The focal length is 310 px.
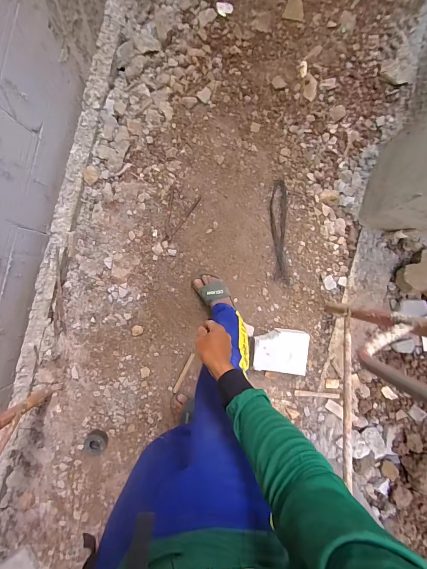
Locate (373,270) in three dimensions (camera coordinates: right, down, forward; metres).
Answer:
(0.643, -0.057, 1.233)

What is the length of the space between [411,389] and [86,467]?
132.4 centimetres

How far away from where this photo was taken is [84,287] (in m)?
1.279

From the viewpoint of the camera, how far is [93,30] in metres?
1.155

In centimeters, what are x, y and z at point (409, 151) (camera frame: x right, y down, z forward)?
(59.4, -40.1, 92.9)

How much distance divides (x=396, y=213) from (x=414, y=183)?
181mm

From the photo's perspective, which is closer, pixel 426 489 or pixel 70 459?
pixel 426 489

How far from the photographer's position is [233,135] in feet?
4.102

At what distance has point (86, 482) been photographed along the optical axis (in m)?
1.282

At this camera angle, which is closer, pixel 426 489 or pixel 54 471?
pixel 426 489

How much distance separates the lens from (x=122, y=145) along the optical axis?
1.230m

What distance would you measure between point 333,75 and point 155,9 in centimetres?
75.3

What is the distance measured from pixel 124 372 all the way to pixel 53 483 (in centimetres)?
55.7

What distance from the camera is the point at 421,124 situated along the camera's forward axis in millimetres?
914

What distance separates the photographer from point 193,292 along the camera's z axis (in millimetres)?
1257

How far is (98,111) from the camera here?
1225 mm

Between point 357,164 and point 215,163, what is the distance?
561mm

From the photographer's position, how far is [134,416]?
1276 mm

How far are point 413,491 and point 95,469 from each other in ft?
4.087

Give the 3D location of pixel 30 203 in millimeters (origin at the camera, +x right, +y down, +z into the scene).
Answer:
(-628, -278, 1054)
